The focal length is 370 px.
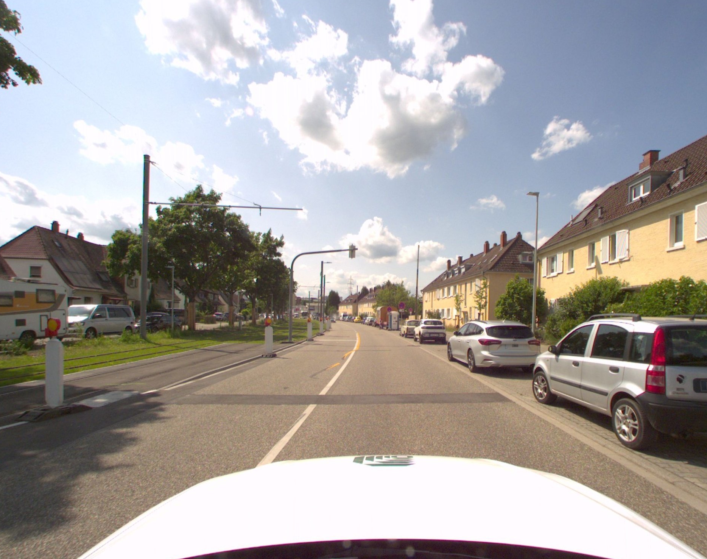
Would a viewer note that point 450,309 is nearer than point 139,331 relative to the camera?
No

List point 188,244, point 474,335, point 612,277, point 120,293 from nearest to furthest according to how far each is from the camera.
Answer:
point 474,335, point 612,277, point 188,244, point 120,293

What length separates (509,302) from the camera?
78.1ft

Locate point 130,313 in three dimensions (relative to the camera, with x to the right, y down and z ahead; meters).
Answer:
(-13.57, 2.15, 23.48)

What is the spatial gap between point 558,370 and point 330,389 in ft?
14.8

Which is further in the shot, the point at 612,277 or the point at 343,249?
the point at 343,249

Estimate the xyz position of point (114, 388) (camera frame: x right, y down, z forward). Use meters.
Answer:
(-5.27, 2.40, 8.34)

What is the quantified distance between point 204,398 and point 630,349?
708 centimetres

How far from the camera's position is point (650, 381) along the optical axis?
12.3 ft

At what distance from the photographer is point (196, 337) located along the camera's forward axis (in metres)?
25.4

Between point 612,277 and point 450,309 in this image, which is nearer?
point 612,277

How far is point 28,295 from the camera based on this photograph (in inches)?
640

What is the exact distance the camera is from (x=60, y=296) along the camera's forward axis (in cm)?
1790

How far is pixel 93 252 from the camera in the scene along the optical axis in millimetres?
46177

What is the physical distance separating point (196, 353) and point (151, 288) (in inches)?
1599

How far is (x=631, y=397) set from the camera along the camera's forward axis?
397 cm

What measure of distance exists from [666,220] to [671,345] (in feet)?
43.6

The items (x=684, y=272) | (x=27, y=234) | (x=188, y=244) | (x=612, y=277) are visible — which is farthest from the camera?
(x=27, y=234)

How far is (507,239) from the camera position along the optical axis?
133 feet

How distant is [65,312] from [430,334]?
1830 cm

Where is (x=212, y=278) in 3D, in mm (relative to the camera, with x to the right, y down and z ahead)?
(-13013, 26, 35498)

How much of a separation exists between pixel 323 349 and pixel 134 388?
10.1 m

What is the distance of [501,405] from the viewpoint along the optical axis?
237 inches
